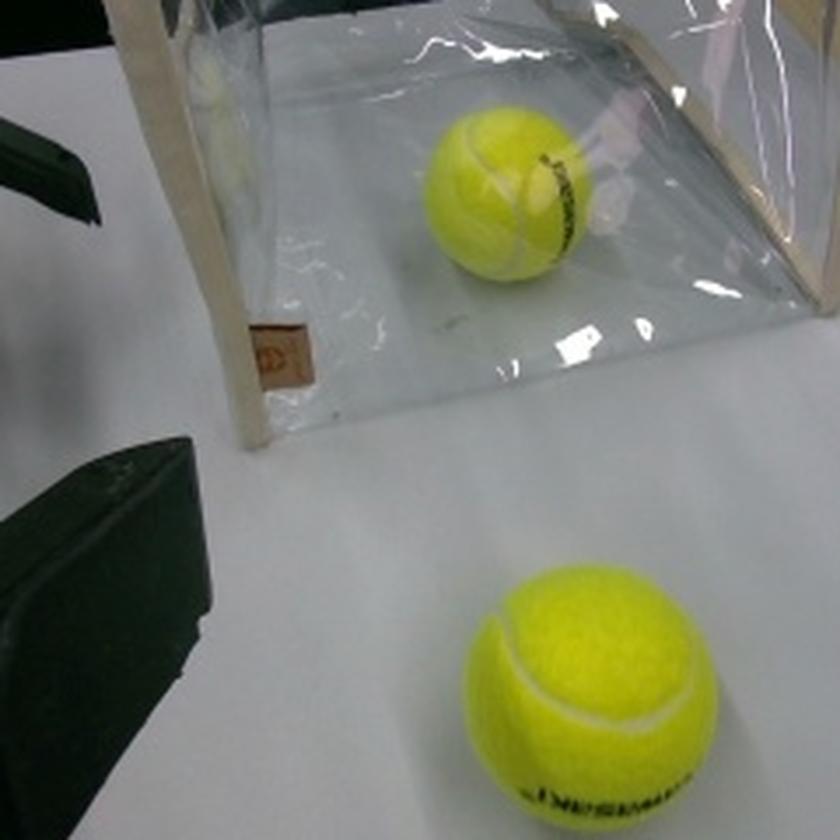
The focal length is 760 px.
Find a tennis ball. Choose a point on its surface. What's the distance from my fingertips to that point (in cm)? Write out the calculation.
Where the fingertips would meet: pixel (569, 477), depth: about 11.2 cm
Tennis ball: pixel (589, 677), depth: about 17.5 cm
Ahead = object depth - fingertip depth = 17.5 - 11.2 = 6.3 cm
Right of the fingertips: about 1.0 cm
Down from the fingertips: about 5.1 cm
Distance = sqrt(ahead^2 + right^2 + down^2) = sqrt(6.3^2 + 1.0^2 + 5.1^2) = 8.2 cm
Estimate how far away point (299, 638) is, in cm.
23.8
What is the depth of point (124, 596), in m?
0.069
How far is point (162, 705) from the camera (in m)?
0.225
